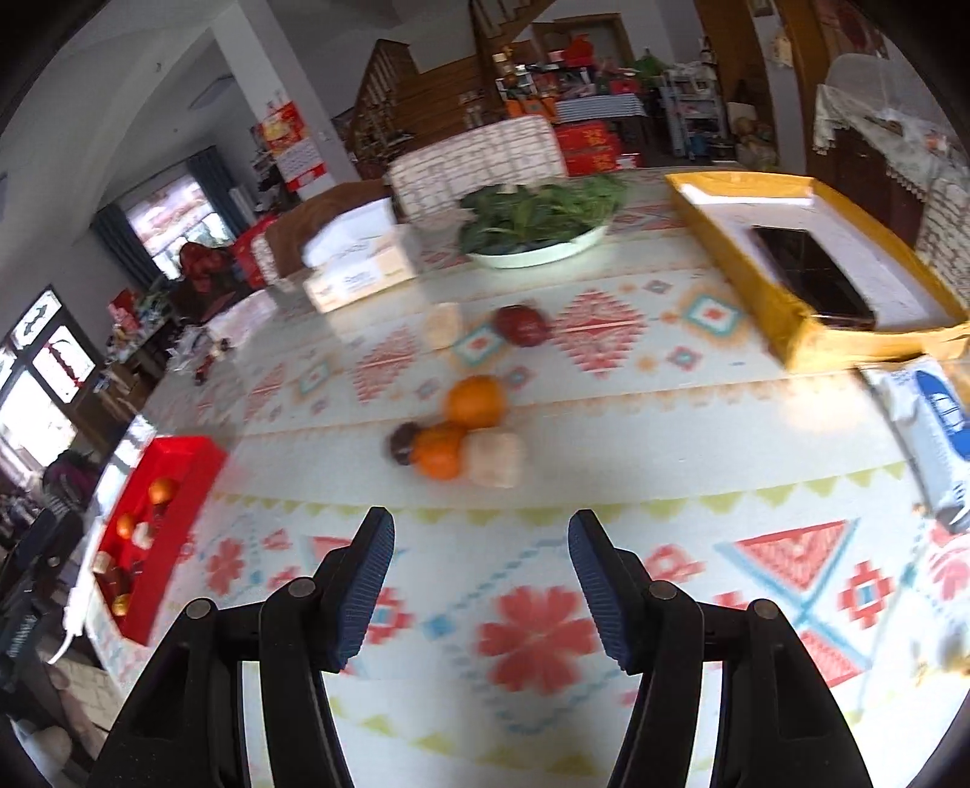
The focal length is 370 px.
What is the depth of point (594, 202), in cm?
31.5
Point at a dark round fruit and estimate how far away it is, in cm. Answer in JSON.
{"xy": [404, 442], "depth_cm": 21.8}
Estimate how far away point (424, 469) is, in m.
0.20
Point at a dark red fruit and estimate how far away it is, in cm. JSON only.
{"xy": [525, 326], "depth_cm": 25.1}
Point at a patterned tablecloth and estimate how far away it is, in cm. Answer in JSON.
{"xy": [546, 637], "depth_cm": 14.0}
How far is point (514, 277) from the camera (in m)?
0.35
